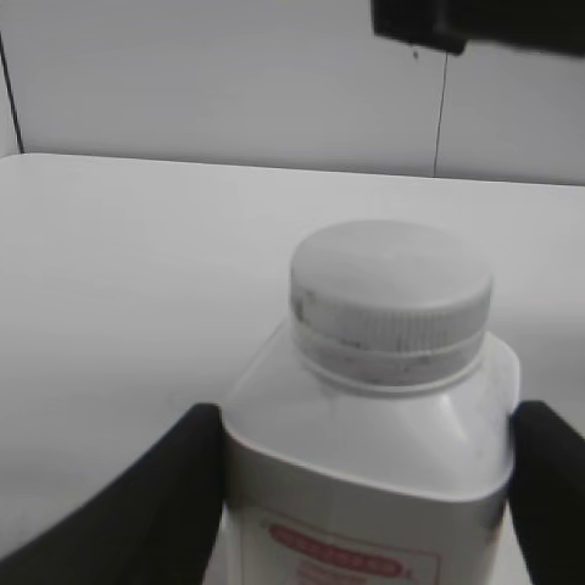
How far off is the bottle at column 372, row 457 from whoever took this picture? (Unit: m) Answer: Around 0.092 m.
